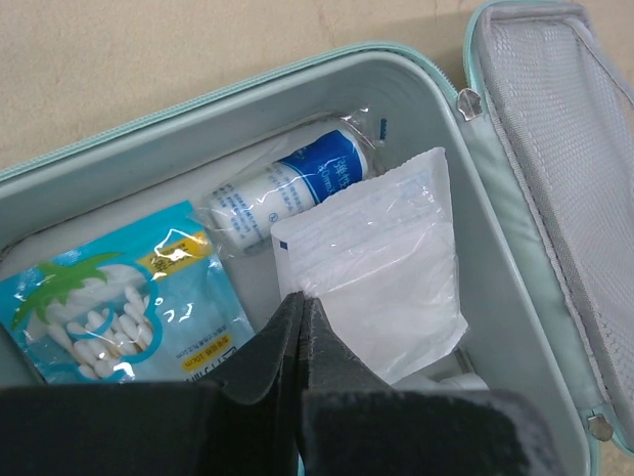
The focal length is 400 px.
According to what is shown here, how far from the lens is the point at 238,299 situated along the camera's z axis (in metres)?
0.209

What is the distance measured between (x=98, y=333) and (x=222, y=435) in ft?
0.556

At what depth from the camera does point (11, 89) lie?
7.71 inches

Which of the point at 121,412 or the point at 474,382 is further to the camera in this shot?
the point at 474,382

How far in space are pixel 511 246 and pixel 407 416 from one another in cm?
17.9

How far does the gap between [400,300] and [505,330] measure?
7.8 cm

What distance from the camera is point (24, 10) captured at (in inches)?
7.86

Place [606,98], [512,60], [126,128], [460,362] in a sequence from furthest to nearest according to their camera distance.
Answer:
[606,98] → [460,362] → [512,60] → [126,128]

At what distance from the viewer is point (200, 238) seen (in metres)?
0.203

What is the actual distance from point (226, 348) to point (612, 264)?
221 mm

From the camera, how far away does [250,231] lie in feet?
0.637

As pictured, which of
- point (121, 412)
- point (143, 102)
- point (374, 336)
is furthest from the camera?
point (143, 102)

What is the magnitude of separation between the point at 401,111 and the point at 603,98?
0.184 m

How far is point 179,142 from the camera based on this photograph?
0.517 ft

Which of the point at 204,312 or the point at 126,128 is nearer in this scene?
the point at 126,128

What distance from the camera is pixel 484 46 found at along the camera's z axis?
0.573 ft

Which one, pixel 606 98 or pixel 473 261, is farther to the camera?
pixel 606 98

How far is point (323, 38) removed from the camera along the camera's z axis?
249mm

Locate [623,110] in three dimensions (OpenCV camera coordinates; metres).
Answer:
(0.240, -0.100, 0.304)

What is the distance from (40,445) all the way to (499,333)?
22.5 centimetres

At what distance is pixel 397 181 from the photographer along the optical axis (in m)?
0.162

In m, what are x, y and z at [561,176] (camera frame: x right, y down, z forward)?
(0.127, -0.032, 0.202)

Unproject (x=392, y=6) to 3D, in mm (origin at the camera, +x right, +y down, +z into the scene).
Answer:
(51, -156, 266)
